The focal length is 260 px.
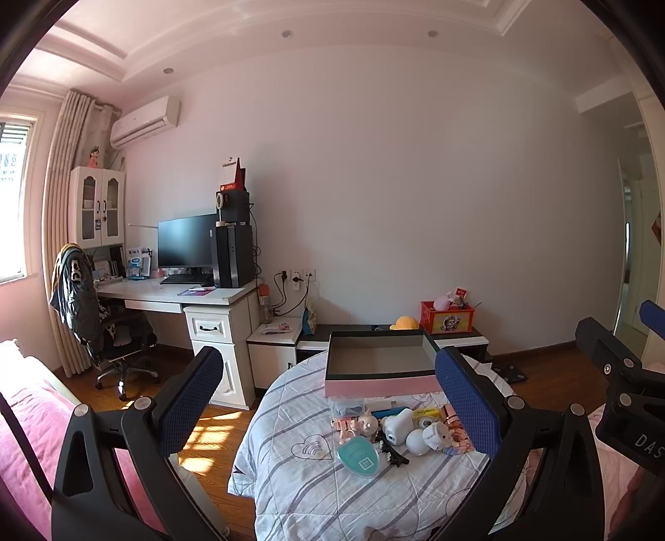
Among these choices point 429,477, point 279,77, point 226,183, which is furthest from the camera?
point 279,77

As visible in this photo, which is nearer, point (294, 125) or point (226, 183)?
point (226, 183)

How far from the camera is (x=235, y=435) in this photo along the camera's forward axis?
3.751 feet

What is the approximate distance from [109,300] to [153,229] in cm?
74.6

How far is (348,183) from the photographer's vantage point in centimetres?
161.9

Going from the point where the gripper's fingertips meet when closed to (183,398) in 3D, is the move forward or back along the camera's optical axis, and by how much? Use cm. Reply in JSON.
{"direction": "back", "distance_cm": 5.7}

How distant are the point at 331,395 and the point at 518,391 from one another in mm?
1631

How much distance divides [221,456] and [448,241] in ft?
6.219

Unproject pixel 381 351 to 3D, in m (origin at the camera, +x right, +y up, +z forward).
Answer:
(0.153, -0.220, 0.694)

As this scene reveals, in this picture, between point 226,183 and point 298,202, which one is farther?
point 298,202

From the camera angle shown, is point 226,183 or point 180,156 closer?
point 226,183

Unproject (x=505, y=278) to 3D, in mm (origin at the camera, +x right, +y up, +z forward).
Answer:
(1352, -33, 1603)

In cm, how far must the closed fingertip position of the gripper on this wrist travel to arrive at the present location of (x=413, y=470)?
33.1

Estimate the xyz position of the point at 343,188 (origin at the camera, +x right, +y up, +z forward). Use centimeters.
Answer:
(10.7, 56.7, 162.7)

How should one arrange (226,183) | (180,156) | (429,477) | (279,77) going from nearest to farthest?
1. (429,477)
2. (226,183)
3. (279,77)
4. (180,156)

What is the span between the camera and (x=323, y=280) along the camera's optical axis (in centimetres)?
172.6

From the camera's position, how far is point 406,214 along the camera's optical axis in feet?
5.300

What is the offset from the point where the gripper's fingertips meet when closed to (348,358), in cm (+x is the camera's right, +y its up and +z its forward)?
(5.9, -19.2, 53.8)

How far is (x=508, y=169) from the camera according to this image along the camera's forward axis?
4.856ft

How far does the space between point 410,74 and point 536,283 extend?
1.939 metres

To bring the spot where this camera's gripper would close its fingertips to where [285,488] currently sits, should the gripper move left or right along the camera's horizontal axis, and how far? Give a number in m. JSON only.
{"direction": "left", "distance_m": 0.061}

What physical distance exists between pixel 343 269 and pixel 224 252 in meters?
0.771

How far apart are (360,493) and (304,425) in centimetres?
18.3

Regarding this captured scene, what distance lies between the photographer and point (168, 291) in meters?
1.391

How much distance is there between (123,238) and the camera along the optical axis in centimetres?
184.5

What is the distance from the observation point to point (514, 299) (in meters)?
1.617

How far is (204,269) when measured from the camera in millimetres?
1701
